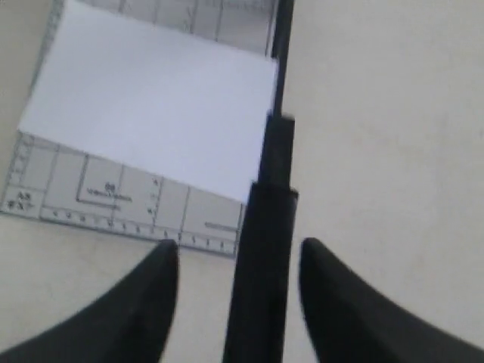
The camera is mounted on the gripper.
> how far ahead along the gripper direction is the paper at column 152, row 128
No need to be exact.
about 174mm
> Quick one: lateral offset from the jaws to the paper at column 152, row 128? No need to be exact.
64mm left
